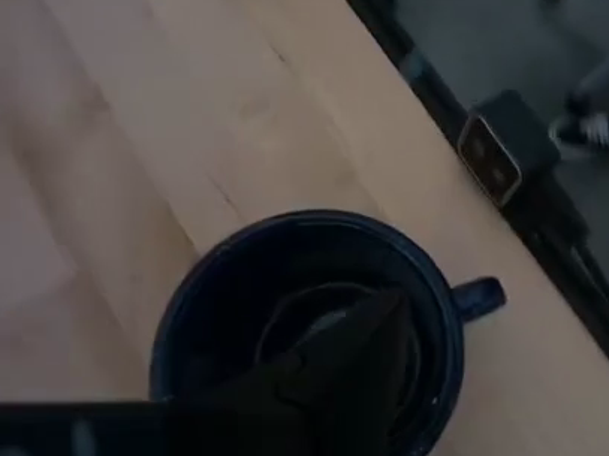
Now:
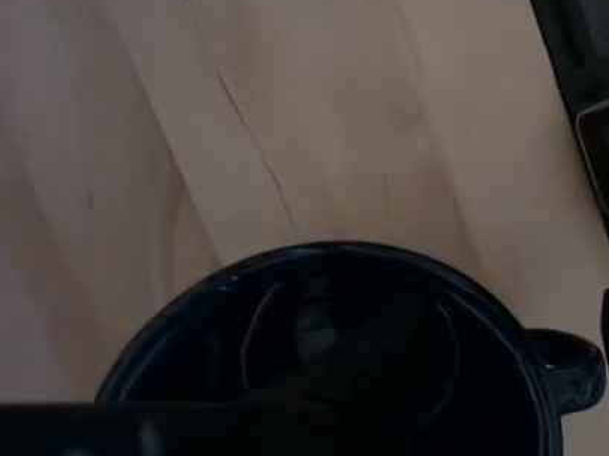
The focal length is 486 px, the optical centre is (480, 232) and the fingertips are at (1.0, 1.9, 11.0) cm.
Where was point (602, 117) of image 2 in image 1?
[469, 139]
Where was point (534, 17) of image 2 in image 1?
[415, 96]
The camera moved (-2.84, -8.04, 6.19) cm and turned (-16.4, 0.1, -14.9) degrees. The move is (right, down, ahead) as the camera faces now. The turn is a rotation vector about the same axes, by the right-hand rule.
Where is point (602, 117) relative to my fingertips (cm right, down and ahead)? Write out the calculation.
Same point in image 1: (469, 139)
Lens distortion: small
Without the rotation = (469, 139) rotated by (16.4, -0.1, 14.9) degrees = (513, -16)
Parallax in y = -16 - 117 = -133 px
Pixels from centre = -16 - 232 = -248 px
Depth = (focal length * move down - pixels from centre * move ahead) / parallax = (486 * (-8.04) - (-248) * 6.19) / (-133) = (-3907.44 - (-1535.12)) / (-133) = -2372.32 / (-133) = 17.8 cm
Right of the camera = (x - centre x) * depth / focal length = (602 - 480) * 17.8 / 486 = 4.5 cm
Down from the camera = (y - centre y) * depth / focal length = (117 - 232) * 17.8 / 486 = -4.2 cm
Offset = (right, down, depth) - fingertips = (4.5, -4.2, 17.8) - (1.0, 1.9, 11.0) = (3.5, -6.1, 6.8) cm
Is that point where the fingertips would close? no
